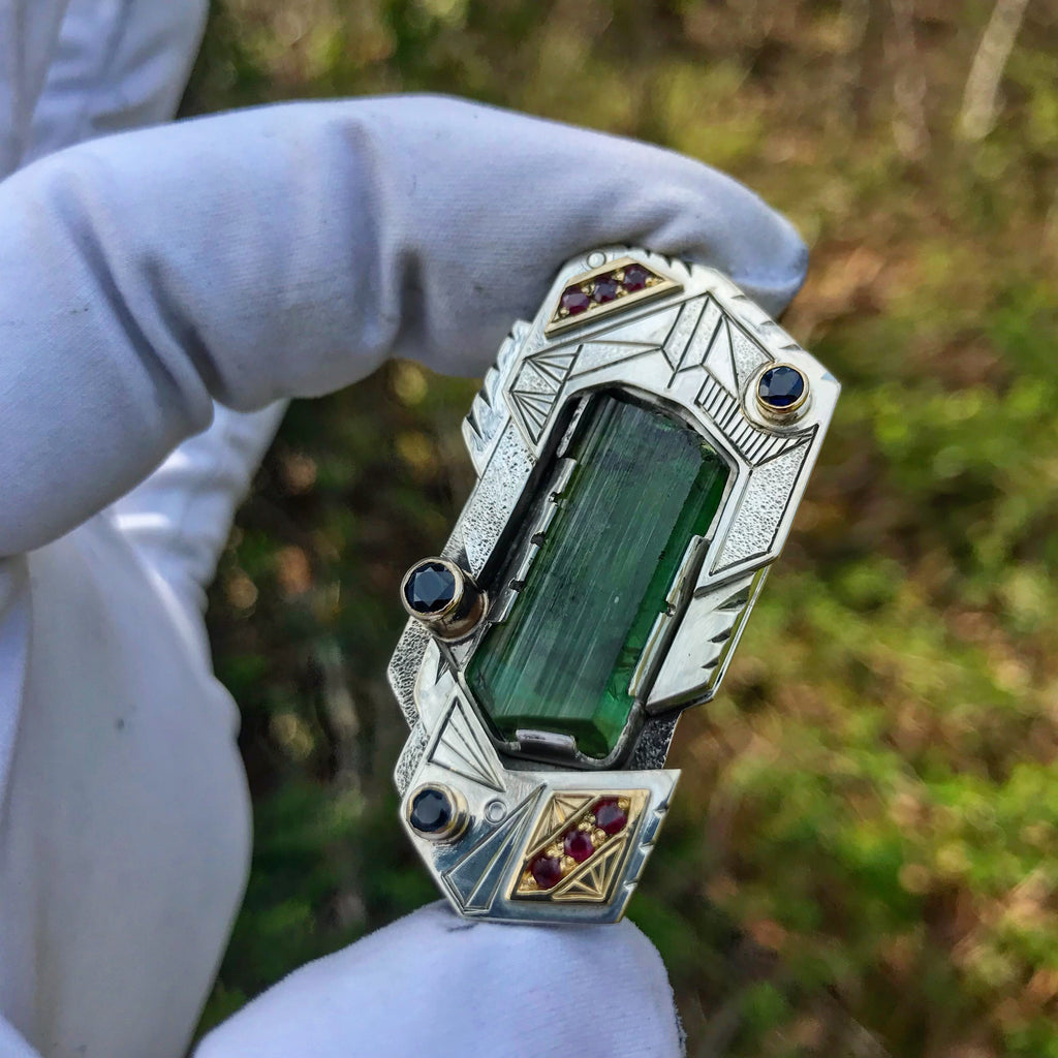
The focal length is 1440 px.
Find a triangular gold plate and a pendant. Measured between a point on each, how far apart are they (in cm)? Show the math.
Triangular gold plate: pixel (608, 293), depth ≈ 12.7 cm
Pendant: pixel (596, 581), depth ≈ 12.0 cm
Difference in the image plane ≈ 2.5 cm
Depth difference = 12.7 − 12.0 = 0.7 cm
Total distance = √(difference in the image plane² + depth difference²) = √(2.5² + 0.7²) = 2.6 cm
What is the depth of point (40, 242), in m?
0.121
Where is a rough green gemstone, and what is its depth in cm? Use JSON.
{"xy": [600, 578], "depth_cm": 12.0}
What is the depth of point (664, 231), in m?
0.130
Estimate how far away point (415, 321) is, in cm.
14.4
